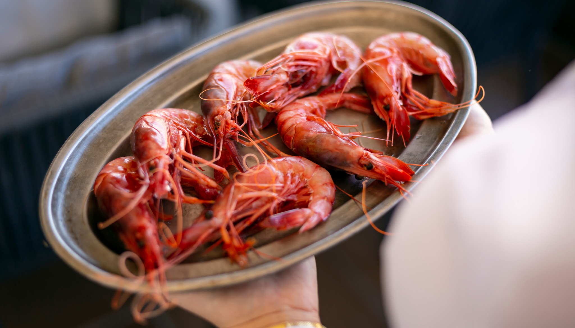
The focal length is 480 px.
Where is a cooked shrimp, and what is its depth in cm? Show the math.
Pixel: (264, 202)
Opposite edges: (176, 253), (330, 176)
Span in pixels = sqrt((330 - 176)^2 + (253 - 176)^2) = 172 px
Physical span ≈ 12.4 cm
Depth = focal length * physical span / span in pixels = 480 * 12.4 / 172 = 34.6 cm
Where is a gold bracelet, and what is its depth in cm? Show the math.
Pixel: (299, 324)
Opposite edges: (269, 327), (324, 325)
Span in pixels = sqrt((324 - 269)^2 + (327 - 325)^2) = 55 px
Physical span ≈ 3.9 cm
Depth = focal length * physical span / span in pixels = 480 * 3.9 / 55 = 34.0 cm
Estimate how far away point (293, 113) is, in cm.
41.4
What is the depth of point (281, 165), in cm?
36.4
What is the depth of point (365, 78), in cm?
46.2
